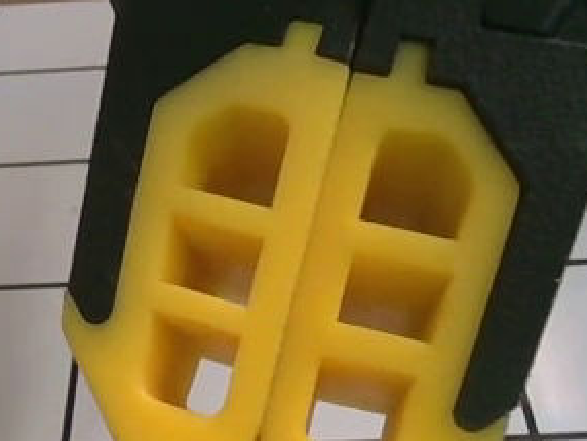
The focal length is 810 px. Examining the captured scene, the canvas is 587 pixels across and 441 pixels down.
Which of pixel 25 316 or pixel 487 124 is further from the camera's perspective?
pixel 25 316

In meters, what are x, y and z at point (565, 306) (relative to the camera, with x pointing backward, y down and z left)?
(-0.398, 0.042, -0.128)

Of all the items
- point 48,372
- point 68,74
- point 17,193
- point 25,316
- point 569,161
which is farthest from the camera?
point 68,74

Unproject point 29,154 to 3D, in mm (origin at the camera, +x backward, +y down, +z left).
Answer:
(-481, -40, 158)

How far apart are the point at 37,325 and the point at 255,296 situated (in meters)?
0.322

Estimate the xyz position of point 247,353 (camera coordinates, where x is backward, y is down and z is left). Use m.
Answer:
(-0.089, 0.015, 0.005)

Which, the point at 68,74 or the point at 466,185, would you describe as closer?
the point at 466,185

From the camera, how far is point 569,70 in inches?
3.40

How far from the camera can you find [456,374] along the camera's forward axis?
88 millimetres

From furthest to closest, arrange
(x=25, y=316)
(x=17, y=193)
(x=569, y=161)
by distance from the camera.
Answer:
(x=17, y=193) → (x=25, y=316) → (x=569, y=161)

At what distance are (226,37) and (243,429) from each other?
43mm

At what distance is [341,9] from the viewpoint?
0.090 meters

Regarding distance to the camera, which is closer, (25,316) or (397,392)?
(397,392)

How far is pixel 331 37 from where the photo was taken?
3.53 inches

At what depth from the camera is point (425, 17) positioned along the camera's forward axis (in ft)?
0.287

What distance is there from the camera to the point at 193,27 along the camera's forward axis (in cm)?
9.1

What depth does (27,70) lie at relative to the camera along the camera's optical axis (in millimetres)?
548

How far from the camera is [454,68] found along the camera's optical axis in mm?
87

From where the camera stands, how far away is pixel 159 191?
91 millimetres

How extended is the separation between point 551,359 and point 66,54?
376mm

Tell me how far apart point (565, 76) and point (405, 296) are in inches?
1.11

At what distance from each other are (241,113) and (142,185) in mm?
14
